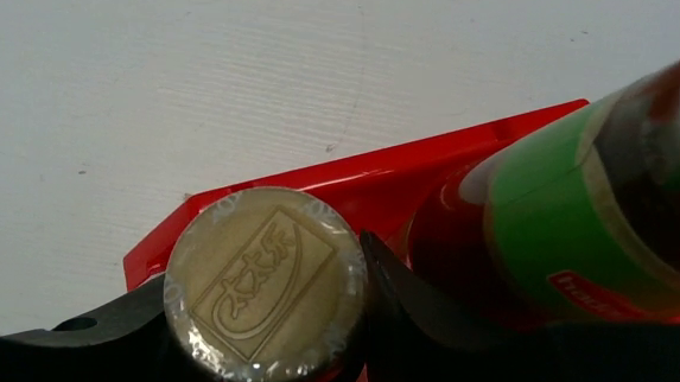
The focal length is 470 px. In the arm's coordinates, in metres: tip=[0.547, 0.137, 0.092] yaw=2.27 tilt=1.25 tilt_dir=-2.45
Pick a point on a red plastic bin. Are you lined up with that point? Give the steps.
Red plastic bin: at (330, 184)
Going straight down, the gripper lands at: (301, 281)
Error right in the picture ≈ 0.010 m
Error up in the picture ≈ 0.018 m
Picture right, in the arm's axes = (cos(yaw), sin(yaw)) = (cos(2.27), sin(2.27)) = (-0.644, 0.765)
Picture up, in the arm's axes = (-sin(yaw), cos(yaw)) = (-0.765, -0.644)
Move = error right × picture right + error up × picture up = 0.010 × (-0.644, 0.765) + 0.018 × (-0.765, -0.644) = (-0.020, -0.004) m
Target = tip + move = (0.547, 0.137) + (-0.020, -0.004) = (0.527, 0.133) m
Length of the move = √((-0.020)² + (-0.004)²) = 0.02040 m
Lined up (within 0.02 m)? 0.02040 ≥ 0.02, so no
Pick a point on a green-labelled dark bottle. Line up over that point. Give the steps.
Green-labelled dark bottle: at (579, 220)
Going straight down, the gripper lands at: (301, 281)
Error right in the picture ≈ 0.049 m
Error up in the picture ≈ -0.014 m (as if seen from straight overhead; perspective puts the point's pixel above the landing spot)
Picture right, in the arm's axes = (cos(yaw), sin(yaw)) = (cos(2.27), sin(2.27)) = (-0.644, 0.765)
Picture up, in the arm's axes = (-sin(yaw), cos(yaw)) = (-0.765, -0.644)
Move = error right × picture right + error up × picture up = 0.049 × (-0.644, 0.765) + (-0.014) × (-0.765, -0.644) = (-0.021, 0.047) m
Target = tip + move = (0.547, 0.137) + (-0.021, 0.047) = (0.526, 0.184) m
Length of the move = √((-0.021)² + 0.047²) = 0.051 m
Lined up already (within 0.02 m)? 0.051 ≥ 0.02, so no
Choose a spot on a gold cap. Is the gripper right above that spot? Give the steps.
Gold cap: at (256, 297)
Going straight down, the gripper lands at: (301, 281)
Error right in the picture ≈ -0.005 m
Error up in the picture ≈ -0.027 m
Picture right, in the arm's axes = (cos(yaw), sin(yaw)) = (cos(2.27), sin(2.27)) = (-0.644, 0.765)
Picture up, in the arm's axes = (-sin(yaw), cos(yaw)) = (-0.765, -0.644)
Move = error right × picture right + error up × picture up = -0.005 × (-0.644, 0.765) + (-0.027) × (-0.765, -0.644) = (0.024, 0.014) m
Target = tip + move = (0.547, 0.137) + (0.024, 0.014) = (0.571, 0.151) m
Length of the move = √(0.024² + 0.014²) = 0.028 m
Lined up (within 0.02 m)? 0.028 ≥ 0.02, so no
